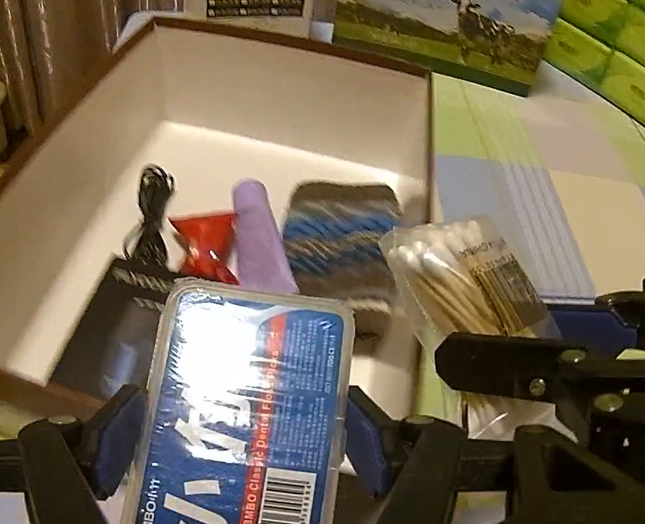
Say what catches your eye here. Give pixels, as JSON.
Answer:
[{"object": "clear-cased blue dental floss box", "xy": [250, 420]}]

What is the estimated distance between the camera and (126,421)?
117 millimetres

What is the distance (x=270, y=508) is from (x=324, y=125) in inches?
15.47

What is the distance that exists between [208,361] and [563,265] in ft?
1.355

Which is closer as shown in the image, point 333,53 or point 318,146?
point 333,53

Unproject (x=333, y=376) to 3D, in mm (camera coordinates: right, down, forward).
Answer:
(3, 31, 140)

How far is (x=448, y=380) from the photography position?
0.505 feet

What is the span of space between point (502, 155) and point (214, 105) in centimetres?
31.1

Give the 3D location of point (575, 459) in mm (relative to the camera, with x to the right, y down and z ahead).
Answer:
(45, 33, 80)

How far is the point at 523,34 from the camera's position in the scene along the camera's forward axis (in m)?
0.584

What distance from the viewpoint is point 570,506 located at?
0.213ft

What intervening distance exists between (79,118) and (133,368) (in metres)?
0.184

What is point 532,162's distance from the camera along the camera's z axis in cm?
55.5

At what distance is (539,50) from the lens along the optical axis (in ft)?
1.952

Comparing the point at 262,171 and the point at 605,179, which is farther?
the point at 605,179

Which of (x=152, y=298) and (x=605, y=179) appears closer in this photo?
(x=152, y=298)

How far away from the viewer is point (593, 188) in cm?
54.8

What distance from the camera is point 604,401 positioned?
0.099 meters
